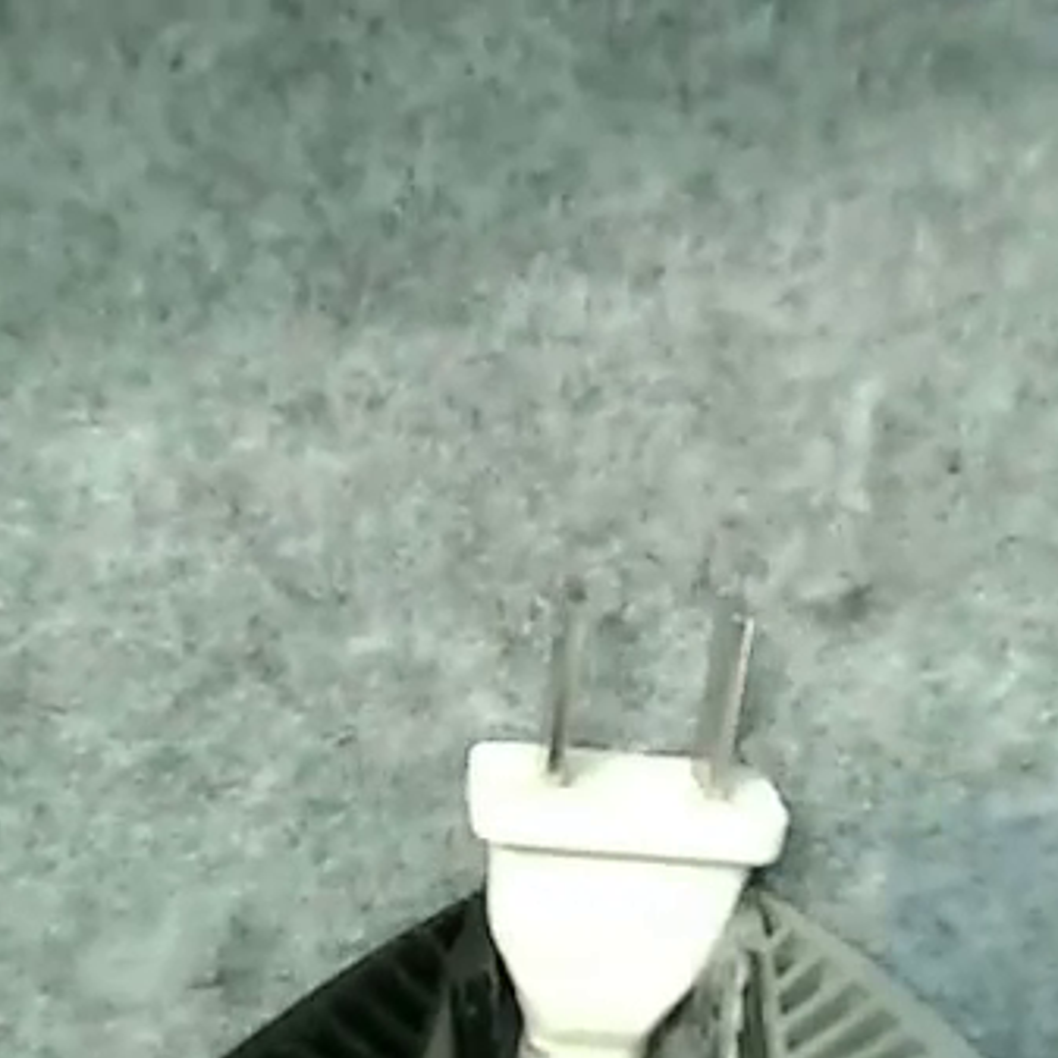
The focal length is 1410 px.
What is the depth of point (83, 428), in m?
0.112
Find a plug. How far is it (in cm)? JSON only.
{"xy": [623, 855], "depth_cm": 11.7}
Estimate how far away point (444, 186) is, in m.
0.109
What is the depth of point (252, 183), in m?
0.109
